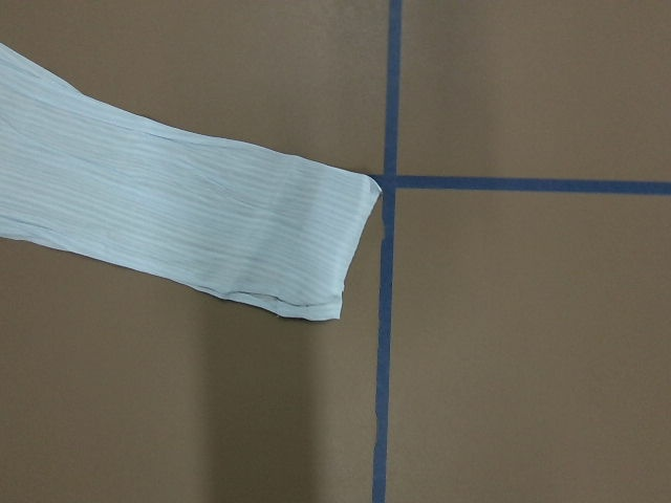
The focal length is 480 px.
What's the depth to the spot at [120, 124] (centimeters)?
39.0 cm
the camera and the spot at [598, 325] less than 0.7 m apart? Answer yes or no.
Yes
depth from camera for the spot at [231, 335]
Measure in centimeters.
38.6 cm
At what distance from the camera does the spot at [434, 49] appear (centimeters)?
37.6 cm
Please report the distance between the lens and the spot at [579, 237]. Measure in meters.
0.370 m
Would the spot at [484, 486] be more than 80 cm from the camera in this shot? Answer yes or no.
No
